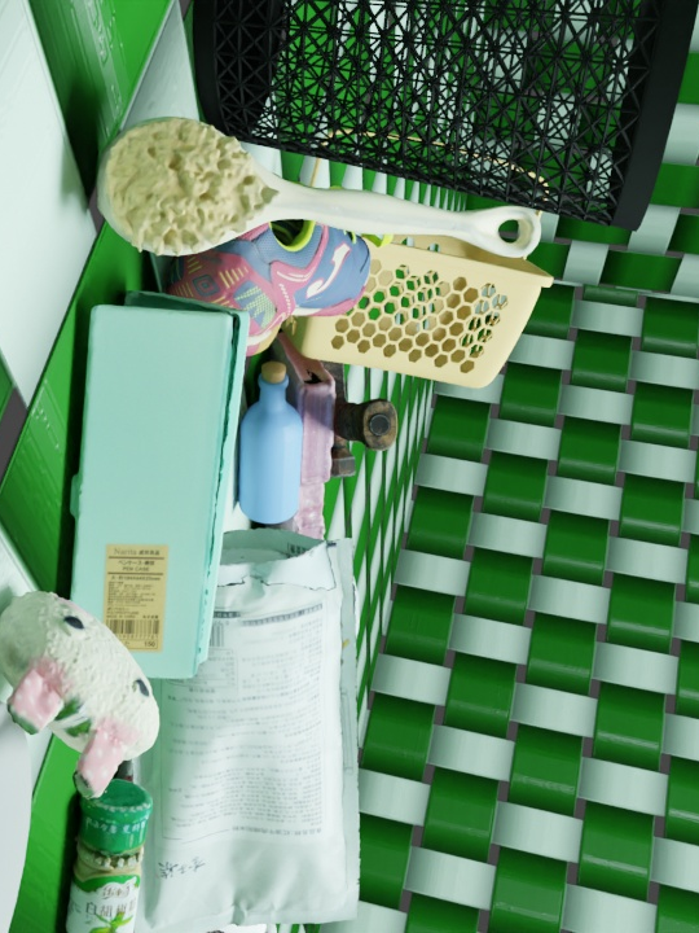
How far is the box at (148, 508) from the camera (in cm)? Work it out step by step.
Edge pixels: (189, 299), (150, 679)
Real span: about 18.4 cm
Apparent span = sqrt((189 - 150)^2 + (679 - 299)^2) = 382 px
Focal length: about 1190 px
Depth = focal length * real span / apparent span = 1190 * 18.4 / 382 = 57.3 cm
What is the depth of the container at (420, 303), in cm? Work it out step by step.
Edge pixels: (291, 321), (507, 359)
Real span: about 16.7 cm
Apparent span = sqrt((507 - 291)^2 + (359 - 321)^2) = 219 px
Depth = focal length * real span / apparent span = 1190 * 16.7 / 219 = 90.7 cm
